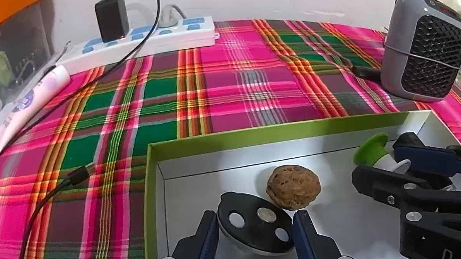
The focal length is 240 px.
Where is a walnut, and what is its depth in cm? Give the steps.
Location: (292, 187)
Opposite edges: (271, 174), (314, 199)
Size in the image = √((314 - 271)² + (199 - 174)²) = 50 px
Actual size ≈ 2.9 cm
Distance from the camera = focal length · actual size / size in the image = 240 · 2.9 / 50 = 13.9 cm
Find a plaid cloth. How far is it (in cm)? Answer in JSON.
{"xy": [267, 72], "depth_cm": 25.8}
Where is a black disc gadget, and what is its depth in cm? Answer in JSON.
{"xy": [251, 222], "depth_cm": 11.8}
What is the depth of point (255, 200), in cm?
13.2
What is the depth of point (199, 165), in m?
0.153
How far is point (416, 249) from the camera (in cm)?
7.2
